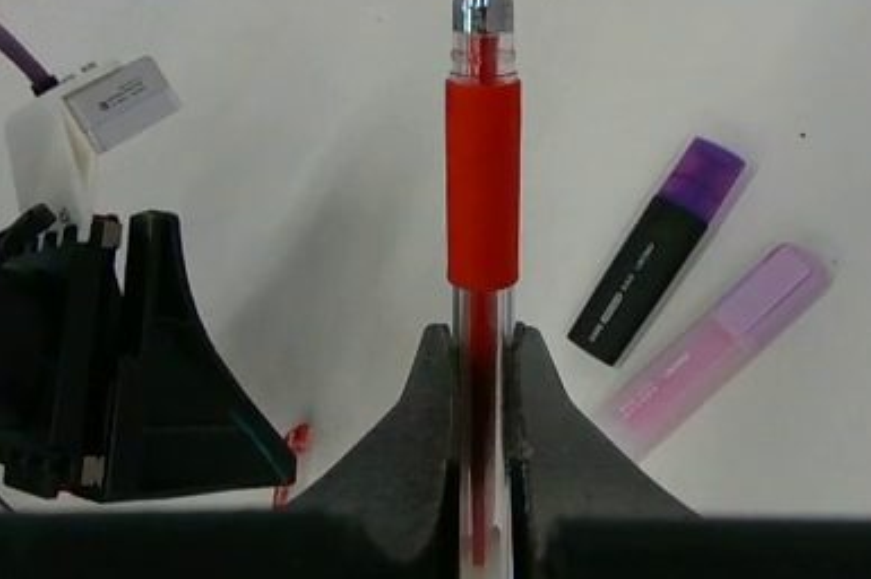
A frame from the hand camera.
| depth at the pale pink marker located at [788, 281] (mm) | 348 |
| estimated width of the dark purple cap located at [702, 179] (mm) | 24 |
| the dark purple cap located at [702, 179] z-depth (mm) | 376 |
